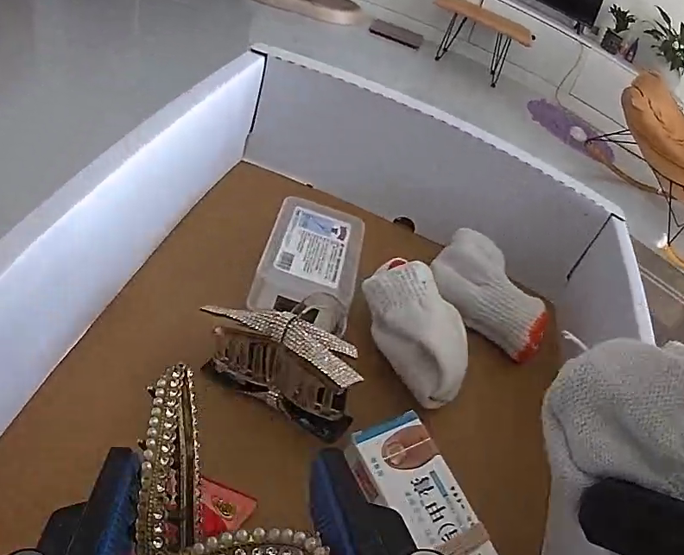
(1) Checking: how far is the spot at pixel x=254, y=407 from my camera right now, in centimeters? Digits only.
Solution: 26.9
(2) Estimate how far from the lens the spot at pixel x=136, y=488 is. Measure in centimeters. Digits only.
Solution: 9.5
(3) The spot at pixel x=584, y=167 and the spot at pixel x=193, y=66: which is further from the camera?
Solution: spot at pixel x=584, y=167
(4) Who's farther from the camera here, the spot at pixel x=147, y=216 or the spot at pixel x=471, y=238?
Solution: spot at pixel x=471, y=238
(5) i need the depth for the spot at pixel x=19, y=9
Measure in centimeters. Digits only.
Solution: 188.9
